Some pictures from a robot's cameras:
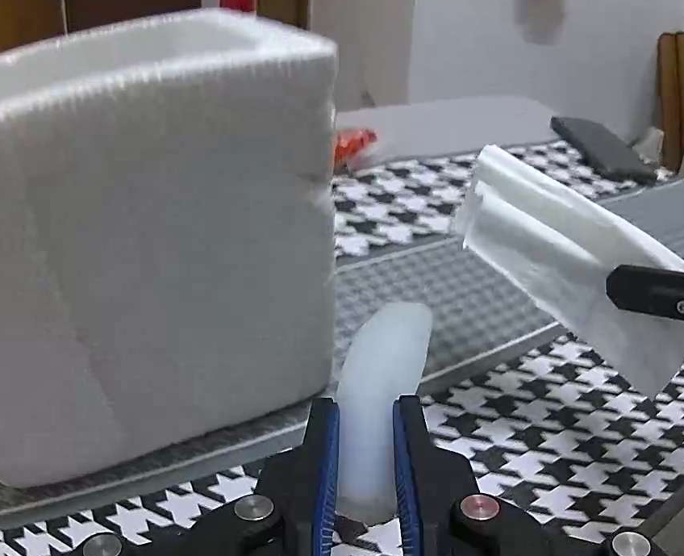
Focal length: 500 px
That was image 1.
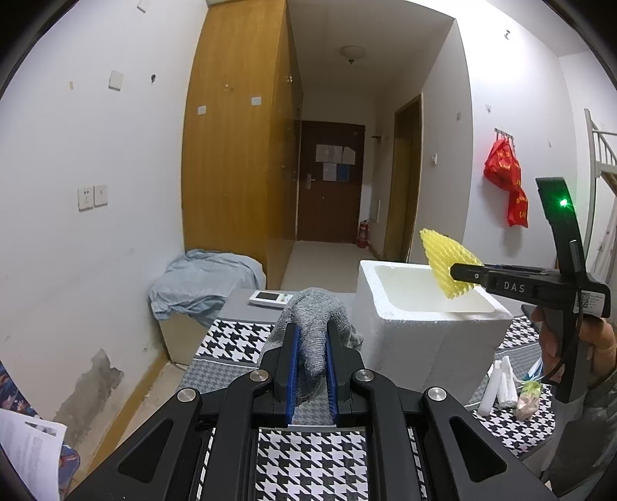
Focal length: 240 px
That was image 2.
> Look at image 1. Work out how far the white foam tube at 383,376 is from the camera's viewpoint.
The depth is 13.6 cm.
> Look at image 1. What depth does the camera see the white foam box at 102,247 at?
The white foam box at 102,247 sits about 14.2 cm away.
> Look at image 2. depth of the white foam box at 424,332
It's about 20.7 cm away.
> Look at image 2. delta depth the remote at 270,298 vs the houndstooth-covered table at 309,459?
My estimate is 33.8 cm.
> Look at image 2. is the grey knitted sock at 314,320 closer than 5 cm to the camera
No
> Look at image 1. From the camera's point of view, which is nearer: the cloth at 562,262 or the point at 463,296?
The cloth at 562,262 is closest.
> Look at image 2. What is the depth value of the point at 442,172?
Approximately 152.1 cm.
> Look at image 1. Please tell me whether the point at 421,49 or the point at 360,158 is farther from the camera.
The point at 421,49 is more distant.
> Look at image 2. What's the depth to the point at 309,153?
355.7 cm.
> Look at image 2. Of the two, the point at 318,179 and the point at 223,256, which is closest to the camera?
That would be the point at 223,256.
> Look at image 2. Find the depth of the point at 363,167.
Somewhere near 360.7 cm.
